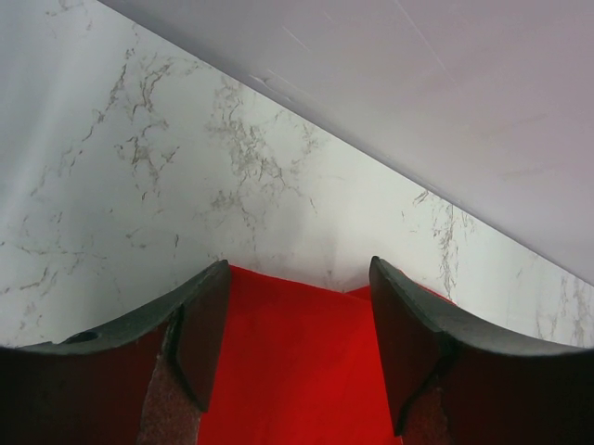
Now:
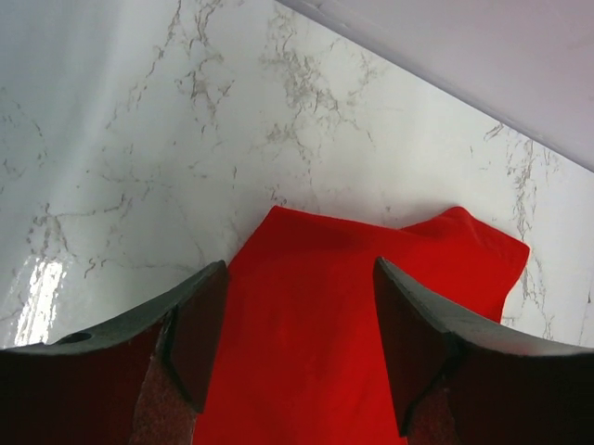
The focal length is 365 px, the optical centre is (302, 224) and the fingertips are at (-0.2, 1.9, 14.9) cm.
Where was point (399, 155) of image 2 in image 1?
[339, 220]
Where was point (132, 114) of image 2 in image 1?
[63, 180]
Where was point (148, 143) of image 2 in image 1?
[80, 211]
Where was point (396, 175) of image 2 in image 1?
[337, 240]
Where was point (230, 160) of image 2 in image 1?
[172, 228]
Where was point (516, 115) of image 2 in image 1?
[438, 182]
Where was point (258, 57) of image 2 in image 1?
[204, 124]
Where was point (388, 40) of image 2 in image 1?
[329, 114]
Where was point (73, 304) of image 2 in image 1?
out of view
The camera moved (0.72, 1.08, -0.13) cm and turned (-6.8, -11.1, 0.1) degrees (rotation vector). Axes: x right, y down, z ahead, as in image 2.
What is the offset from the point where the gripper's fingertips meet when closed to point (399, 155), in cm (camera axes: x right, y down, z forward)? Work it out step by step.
Same point in image 1: (339, 220)
Lens distortion: small
Corrected for the turn = (339, 220) rotated by (6.8, 11.1, -0.1) degrees = (414, 175)
Parallax in y = 175 - 155 = 20 px
Pixels from centre = 175 - 224 = -49 px
Depth = (focal length · move down - pixels from centre · move ahead) / parallax = (365 · 1.08 - (-49) · (-0.13)) / 20 = (394.2 - 6.37) / 20 = 387.83 / 20 = 19.4 cm
Right of the camera = (x - centre x) · depth / focal length = (399 - 302) · 19.4 / 365 = 5.2 cm
Down from the camera = (y - centre y) · depth / focal length = (155 - 224) · 19.4 / 365 = -3.7 cm
From the fingertips = (right, down, depth) - fingertips = (5.2, -3.7, 19.4) - (-0.2, 1.9, 14.9) = (5.4, -5.6, 4.5) cm
Between the fingers? no
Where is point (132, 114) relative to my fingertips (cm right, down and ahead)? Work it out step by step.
Same point in image 1: (63, 180)
Lens distortion: small
Corrected for the turn = (63, 180) rotated by (6.8, 11.1, -0.1) degrees = (150, 142)
Parallax in y = 142 - 114 = 28 px
Pixels from centre = 142 - 224 = -82 px
Depth = (focal length · move down - pixels from centre · move ahead) / parallax = (365 · 1.08 - (-82) · (-0.13)) / 28 = (394.2 - 10.66) / 28 = 383.54 / 28 = 13.7 cm
Right of the camera = (x - centre x) · depth / focal length = (132 - 302) · 13.7 / 365 = -6.4 cm
Down from the camera = (y - centre y) · depth / focal length = (114 - 224) · 13.7 / 365 = -4.1 cm
From the fingertips = (right, down, depth) - fingertips = (-6.4, -4.1, 13.7) - (-0.2, 1.9, 14.9) = (-6.2, -6.0, -1.2) cm
Between the fingers? no
